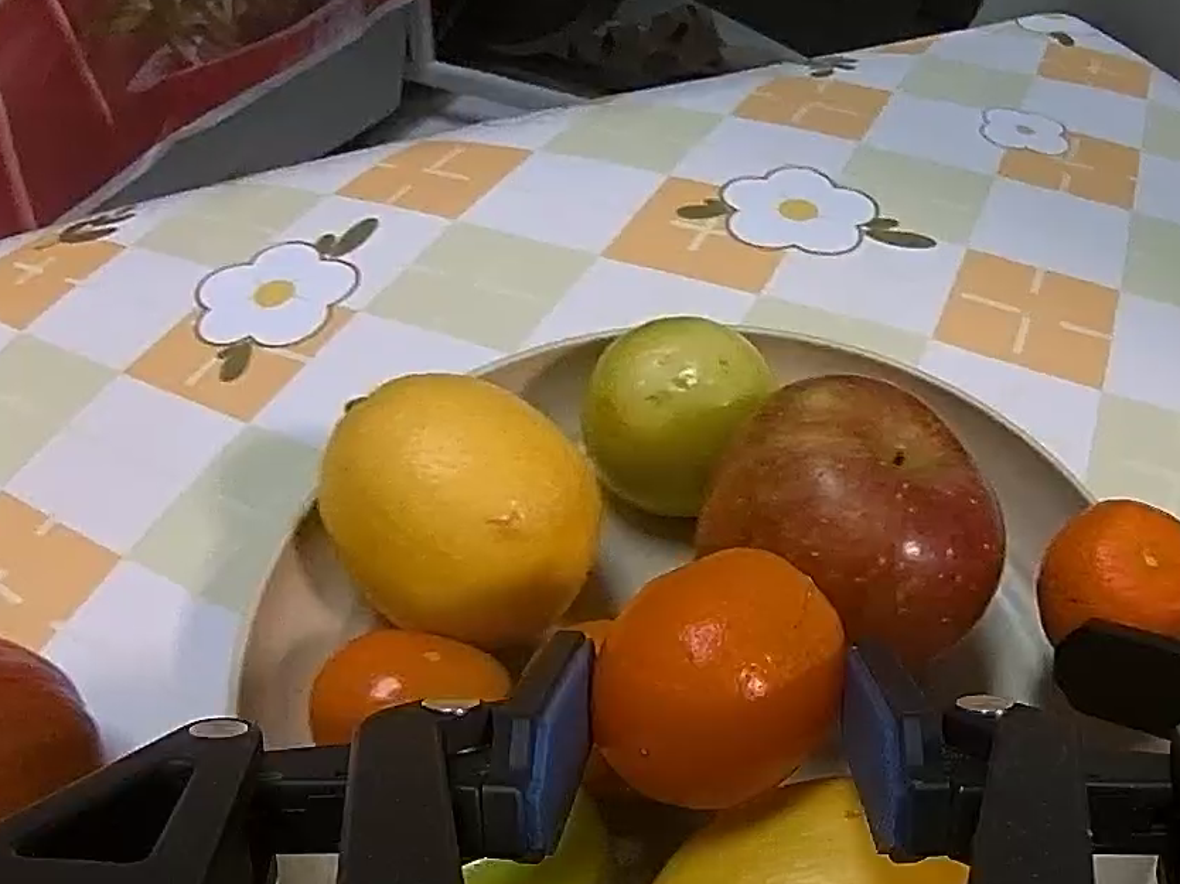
narrower than 20 mm, the orange? (Y/N)
N

The orange located at (718,673) is how far from the heaped plate located at (1005,429) (mm)?
141 mm

how far away is the heaped plate from the camera in this shot
(in mm)
254 mm

